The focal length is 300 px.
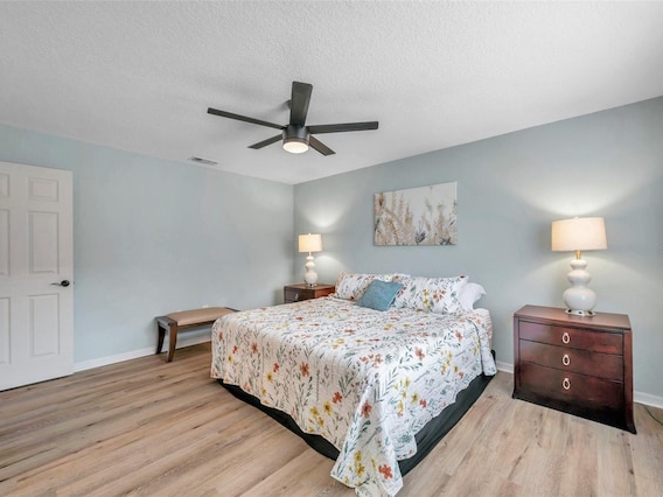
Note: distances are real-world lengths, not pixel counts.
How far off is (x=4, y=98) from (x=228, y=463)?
3148 mm

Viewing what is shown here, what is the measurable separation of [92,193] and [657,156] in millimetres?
5219

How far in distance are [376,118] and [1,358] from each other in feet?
13.1

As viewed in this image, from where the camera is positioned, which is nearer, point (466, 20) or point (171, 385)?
point (466, 20)

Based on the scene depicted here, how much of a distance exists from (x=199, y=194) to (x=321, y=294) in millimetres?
2180

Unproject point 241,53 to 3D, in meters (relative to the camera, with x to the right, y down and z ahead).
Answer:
(-0.54, -1.17, 1.82)

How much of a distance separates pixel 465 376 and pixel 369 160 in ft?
8.94

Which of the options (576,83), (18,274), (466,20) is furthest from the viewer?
(18,274)

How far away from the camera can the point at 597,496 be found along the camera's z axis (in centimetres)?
153

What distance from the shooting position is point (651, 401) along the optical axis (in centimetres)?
240

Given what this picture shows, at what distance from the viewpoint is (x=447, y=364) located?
2.16m

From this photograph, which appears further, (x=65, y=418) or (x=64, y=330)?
(x=64, y=330)

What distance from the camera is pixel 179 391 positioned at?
2708 millimetres

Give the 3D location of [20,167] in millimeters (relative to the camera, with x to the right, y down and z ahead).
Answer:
(-2898, -755, 2802)

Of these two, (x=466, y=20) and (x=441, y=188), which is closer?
(x=466, y=20)

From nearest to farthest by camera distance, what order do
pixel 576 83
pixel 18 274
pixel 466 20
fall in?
1. pixel 466 20
2. pixel 576 83
3. pixel 18 274

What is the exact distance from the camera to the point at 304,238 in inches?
181

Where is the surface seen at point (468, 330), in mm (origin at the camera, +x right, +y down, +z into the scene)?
(1120, 673, 2510)

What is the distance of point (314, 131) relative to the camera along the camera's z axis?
7.45 feet

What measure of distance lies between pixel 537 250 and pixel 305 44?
2.68m

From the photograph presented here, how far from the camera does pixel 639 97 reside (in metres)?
2.40

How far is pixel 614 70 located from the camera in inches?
80.7

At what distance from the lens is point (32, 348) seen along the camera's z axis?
2.86m
